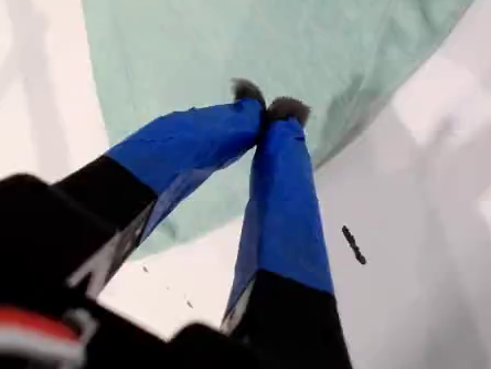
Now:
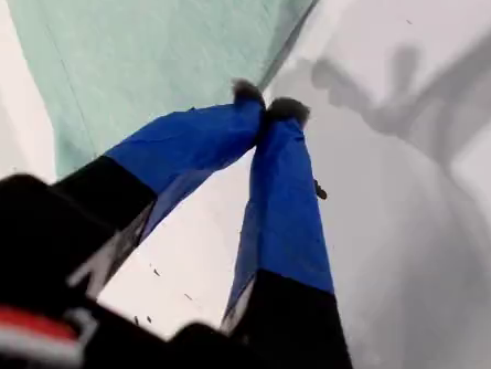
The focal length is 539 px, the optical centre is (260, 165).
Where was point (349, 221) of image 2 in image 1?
[383, 287]
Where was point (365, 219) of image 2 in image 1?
[398, 287]
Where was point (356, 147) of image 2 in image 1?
[399, 226]
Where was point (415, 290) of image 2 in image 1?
[434, 354]
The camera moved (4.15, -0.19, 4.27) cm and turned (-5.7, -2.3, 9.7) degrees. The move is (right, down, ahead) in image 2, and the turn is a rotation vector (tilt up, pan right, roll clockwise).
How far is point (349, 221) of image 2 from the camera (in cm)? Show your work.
Same point in image 1: (383, 287)
Lens distortion: small
With the camera's turn undone = (383, 287) rotated by (5.7, 2.3, -9.7) degrees = (418, 209)
Shift in x = 418 − 349 = 69 px
Pixels from centre = 418 − 260 = 158 px
Depth = (focal length × move right − pixels from centre × move ahead) ÷ shift = (539 × 4.15 − 158 × 4.27) ÷ 69 = (2236.85 − 674.66) ÷ 69 = 1562.19 ÷ 69 = 22.6 cm
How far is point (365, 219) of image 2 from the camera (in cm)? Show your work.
Same point in image 1: (398, 287)
Lens distortion: small
With the camera's turn undone = (398, 287) rotated by (5.7, 2.3, -9.7) degrees = (433, 206)
Shift in x = 433 − 365 = 68 px
Pixels from centre = 433 − 260 = 173 px
Depth = (focal length × move right − pixels from centre × move ahead) ÷ shift = (539 × 4.15 − 173 × 4.27) ÷ 68 = (2236.85 − 738.71) ÷ 68 = 1498.14 ÷ 68 = 22.0 cm
